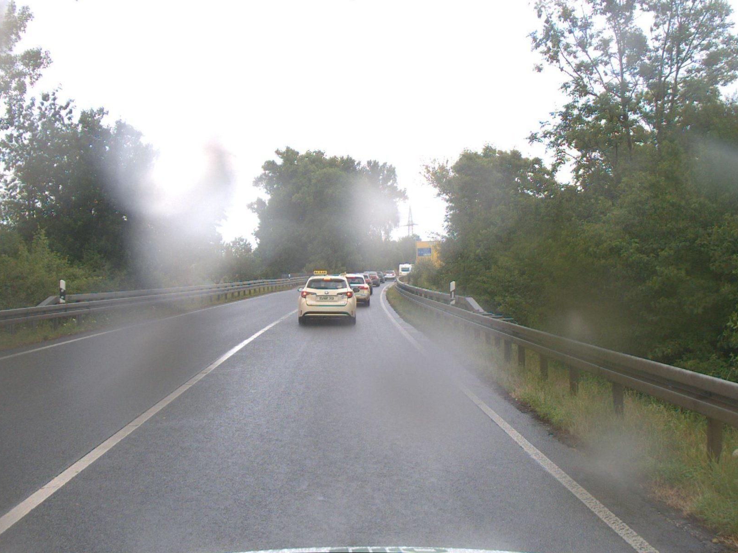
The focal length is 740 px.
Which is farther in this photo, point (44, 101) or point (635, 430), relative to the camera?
point (44, 101)

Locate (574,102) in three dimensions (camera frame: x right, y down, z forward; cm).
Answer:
(655, -529, 2388)

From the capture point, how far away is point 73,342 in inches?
630

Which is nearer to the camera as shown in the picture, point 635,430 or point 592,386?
point 635,430

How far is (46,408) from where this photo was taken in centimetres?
820

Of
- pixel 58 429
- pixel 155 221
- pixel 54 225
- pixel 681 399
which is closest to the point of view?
pixel 681 399

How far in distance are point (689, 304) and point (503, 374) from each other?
2606 mm

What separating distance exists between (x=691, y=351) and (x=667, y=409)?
2.60 m

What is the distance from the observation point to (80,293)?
77.4 ft

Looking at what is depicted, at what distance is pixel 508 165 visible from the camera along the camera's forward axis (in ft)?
114

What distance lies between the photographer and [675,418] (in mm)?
7751

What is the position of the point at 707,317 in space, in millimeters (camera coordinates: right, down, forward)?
(4624, 532, 10319)

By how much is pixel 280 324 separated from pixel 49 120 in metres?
17.4

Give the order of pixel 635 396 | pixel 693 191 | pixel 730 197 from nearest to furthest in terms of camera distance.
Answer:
pixel 635 396 → pixel 730 197 → pixel 693 191

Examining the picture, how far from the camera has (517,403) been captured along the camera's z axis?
29.4 ft

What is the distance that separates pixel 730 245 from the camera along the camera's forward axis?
29.9 feet

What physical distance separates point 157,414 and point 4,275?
14.1 m

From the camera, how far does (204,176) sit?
4413 centimetres

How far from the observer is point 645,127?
76.2 ft

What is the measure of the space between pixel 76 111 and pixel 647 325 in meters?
30.5

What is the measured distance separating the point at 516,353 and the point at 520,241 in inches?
338

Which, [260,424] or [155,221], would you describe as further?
[155,221]

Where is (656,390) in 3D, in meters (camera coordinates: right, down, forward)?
(2.55, 0.96, 6.69)
